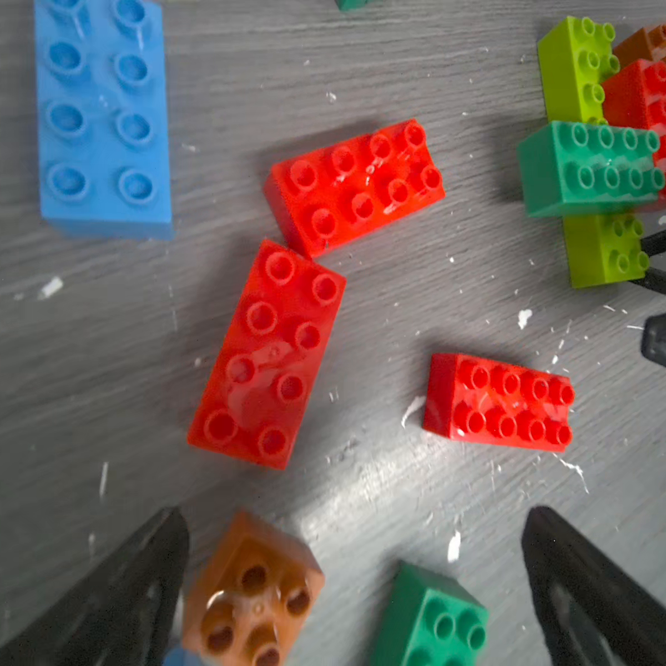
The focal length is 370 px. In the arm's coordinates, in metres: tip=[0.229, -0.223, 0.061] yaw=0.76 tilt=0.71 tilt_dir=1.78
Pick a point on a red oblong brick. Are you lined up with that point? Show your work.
Red oblong brick: at (659, 116)
Going straight down, the gripper lands at: (297, 481)
Offset right in the picture ≈ 0.165 m
Offset up in the picture ≈ 0.151 m
Picture right, in the arm's axes = (cos(yaw), sin(yaw)) = (cos(0.76), sin(0.76)) = (0.725, 0.689)
Picture up, in the arm's axes = (-sin(yaw), cos(yaw)) = (-0.689, 0.725)
Move = offset right × picture right + offset up × picture up = 0.165 × (0.725, 0.689) + 0.151 × (-0.689, 0.725) = (0.016, 0.223) m
Target = tip + move = (0.229, -0.223) + (0.016, 0.223) = (0.245, 0.000) m
Distance to move = √(0.016² + 0.223²) = 0.224 m
Lined up (within 0.02 m)? 0.224 ≥ 0.02, so no
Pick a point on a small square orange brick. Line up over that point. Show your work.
Small square orange brick: at (650, 40)
Going straight down, the gripper lands at: (297, 481)
Offset right in the picture ≈ 0.201 m
Offset up in the picture ≈ 0.214 m
Picture right, in the arm's axes = (cos(yaw), sin(yaw)) = (cos(0.76), sin(0.76)) = (0.725, 0.689)
Picture up, in the arm's axes = (-sin(yaw), cos(yaw)) = (-0.689, 0.725)
Move = offset right × picture right + offset up × picture up = 0.201 × (0.725, 0.689) + 0.214 × (-0.689, 0.725) = (-0.002, 0.294) m
Target = tip + move = (0.229, -0.223) + (-0.002, 0.294) = (0.227, 0.071) m
Distance to move = √((-0.002)² + 0.294²) = 0.294 m
Lined up before moving (within 0.02 m)? 0.294 ≥ 0.02, so no
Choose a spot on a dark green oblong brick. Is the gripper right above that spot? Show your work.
Dark green oblong brick: at (591, 167)
Going straight down, the gripper lands at: (297, 481)
Offset right in the picture ≈ 0.117 m
Offset up in the picture ≈ 0.118 m
Picture right, in the arm's axes = (cos(yaw), sin(yaw)) = (cos(0.76), sin(0.76)) = (0.725, 0.689)
Picture up, in the arm's axes = (-sin(yaw), cos(yaw)) = (-0.689, 0.725)
Move = offset right × picture right + offset up × picture up = 0.117 × (0.725, 0.689) + 0.118 × (-0.689, 0.725) = (0.004, 0.166) m
Target = tip + move = (0.229, -0.223) + (0.004, 0.166) = (0.233, -0.057) m
Distance to move = √(0.004² + 0.166²) = 0.166 m
Lined up (within 0.02 m)? 0.166 ≥ 0.02, so no
